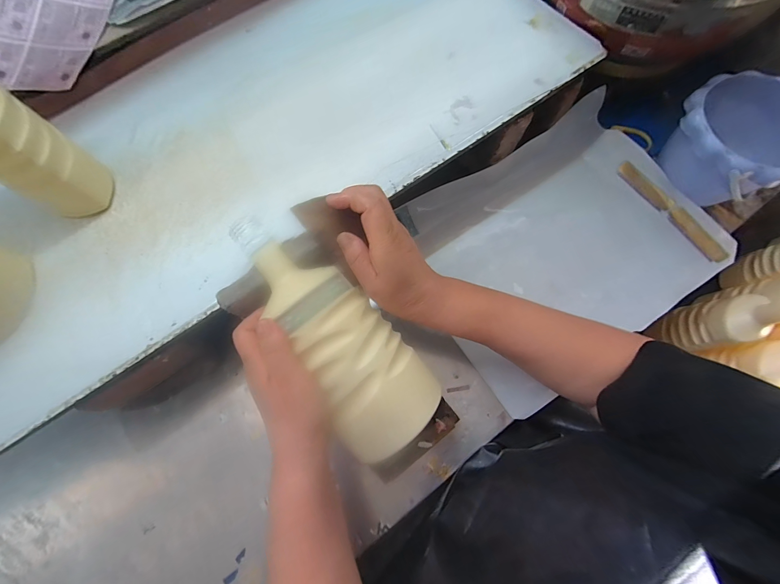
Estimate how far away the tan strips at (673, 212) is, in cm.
47.8
